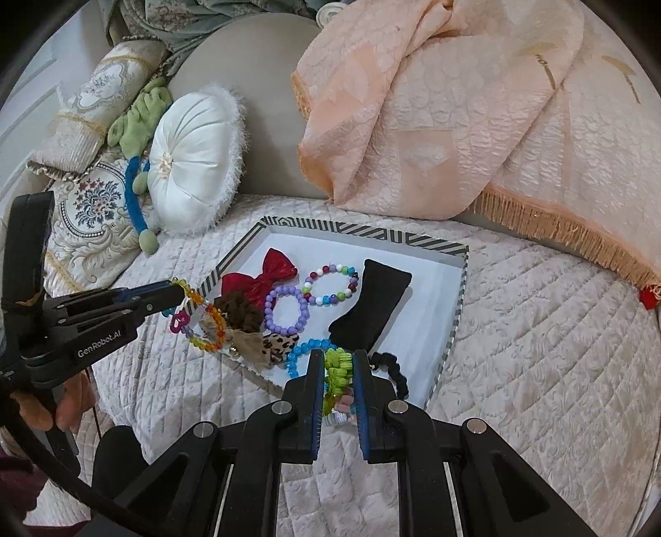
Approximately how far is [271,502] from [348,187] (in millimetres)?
438

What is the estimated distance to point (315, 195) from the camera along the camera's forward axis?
1.720ft

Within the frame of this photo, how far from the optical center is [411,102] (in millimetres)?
267

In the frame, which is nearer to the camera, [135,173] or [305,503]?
[305,503]

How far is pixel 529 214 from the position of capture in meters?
0.252

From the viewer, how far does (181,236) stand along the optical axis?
55.6 cm

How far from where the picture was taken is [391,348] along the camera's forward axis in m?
0.252

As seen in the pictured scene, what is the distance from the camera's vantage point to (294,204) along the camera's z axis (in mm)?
521

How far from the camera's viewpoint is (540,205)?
9.23 inches

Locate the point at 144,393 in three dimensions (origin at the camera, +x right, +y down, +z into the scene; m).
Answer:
(-0.278, 0.147, 0.280)

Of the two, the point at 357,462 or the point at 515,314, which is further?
the point at 515,314

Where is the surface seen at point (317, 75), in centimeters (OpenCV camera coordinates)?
(-2.6, -37.6, 32.0)

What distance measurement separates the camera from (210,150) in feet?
1.357

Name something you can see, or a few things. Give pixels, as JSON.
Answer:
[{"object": "soft green-tufted bracelet", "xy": [337, 368]}]

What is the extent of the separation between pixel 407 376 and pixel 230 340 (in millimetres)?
206

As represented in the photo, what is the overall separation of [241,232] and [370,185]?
26.8 cm

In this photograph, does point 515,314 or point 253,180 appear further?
point 253,180

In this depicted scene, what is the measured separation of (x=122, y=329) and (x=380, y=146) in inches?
15.49
